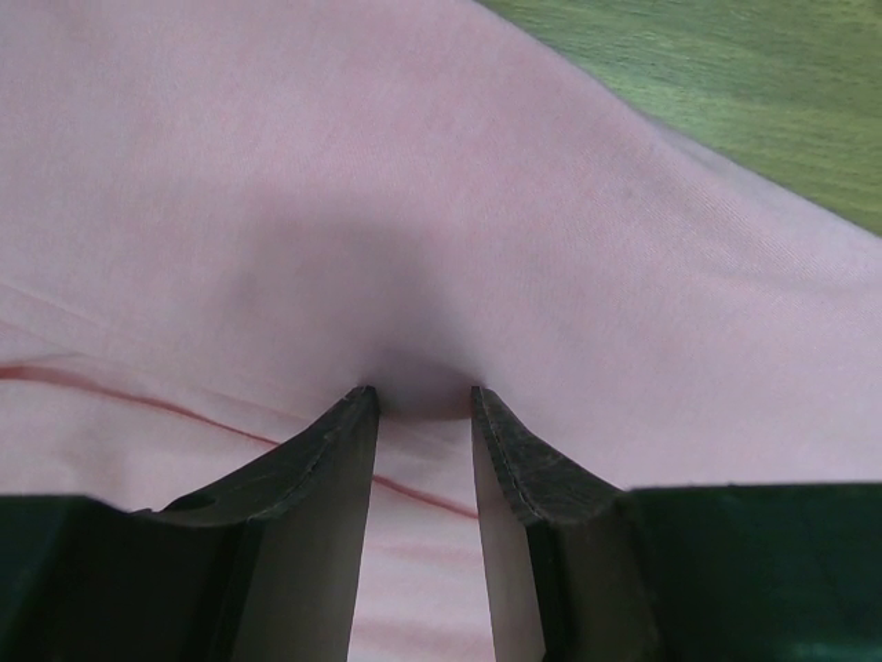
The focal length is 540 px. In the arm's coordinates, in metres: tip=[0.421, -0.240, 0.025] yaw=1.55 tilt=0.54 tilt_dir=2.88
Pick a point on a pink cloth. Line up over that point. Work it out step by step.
Pink cloth: pixel (273, 206)
Spot straight below the gripper: (422, 393)
Error right in the picture ≈ -0.034 m
Error up in the picture ≈ 0.052 m
Picture right, in the arm's axes = (cos(yaw), sin(yaw)) = (cos(1.55), sin(1.55)) = (0.021, 1.000)
Picture up, in the arm's axes = (-sin(yaw), cos(yaw)) = (-1.000, 0.021)
Move = error right × picture right + error up × picture up = -0.034 × (0.021, 1.000) + 0.052 × (-1.000, 0.021) = (-0.053, -0.033) m
Goal = tip + move = (0.421, -0.240) + (-0.053, -0.033) = (0.368, -0.273) m
Length of the move = √((-0.053)² + (-0.033)²) = 0.062 m
Lined up before moving (within 0.02 m)? 0.062 ≥ 0.02, so no
